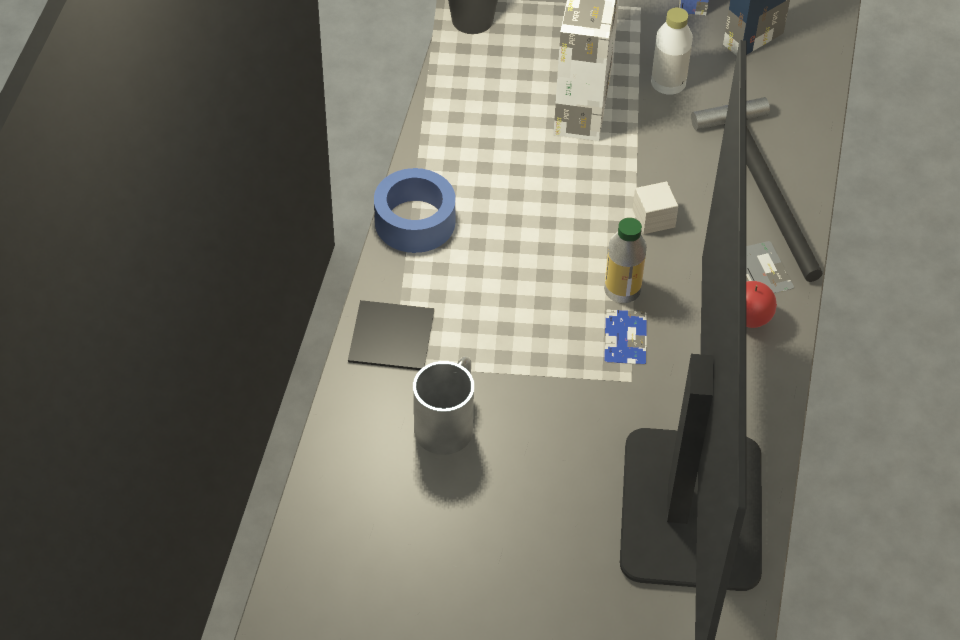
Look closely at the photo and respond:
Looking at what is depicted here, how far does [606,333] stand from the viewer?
2.49 metres

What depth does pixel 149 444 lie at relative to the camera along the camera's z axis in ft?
8.94

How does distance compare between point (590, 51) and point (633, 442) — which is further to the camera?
point (590, 51)

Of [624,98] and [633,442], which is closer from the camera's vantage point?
[633,442]

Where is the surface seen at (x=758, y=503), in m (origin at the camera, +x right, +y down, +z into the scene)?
(0.341, 0.225, 2.326)

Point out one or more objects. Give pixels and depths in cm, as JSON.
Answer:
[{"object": "tile", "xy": [391, 335], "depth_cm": 248.0}, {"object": "bottle", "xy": [672, 53], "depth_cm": 269.6}]

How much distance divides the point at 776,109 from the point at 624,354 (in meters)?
0.51

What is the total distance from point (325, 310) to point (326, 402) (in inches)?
50.68

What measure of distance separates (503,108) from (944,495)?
1.25m

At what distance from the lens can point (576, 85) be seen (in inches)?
103.23

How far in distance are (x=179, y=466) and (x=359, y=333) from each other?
0.57 meters

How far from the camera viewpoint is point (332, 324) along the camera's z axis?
12.059ft

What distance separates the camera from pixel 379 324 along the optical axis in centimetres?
249.0

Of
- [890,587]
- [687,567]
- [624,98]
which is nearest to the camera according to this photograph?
[687,567]

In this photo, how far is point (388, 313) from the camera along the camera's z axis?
2.50m

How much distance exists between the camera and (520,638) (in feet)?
7.28

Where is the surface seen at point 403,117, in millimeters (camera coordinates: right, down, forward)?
(-162, -428, 4014)

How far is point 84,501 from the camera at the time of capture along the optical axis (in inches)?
97.29
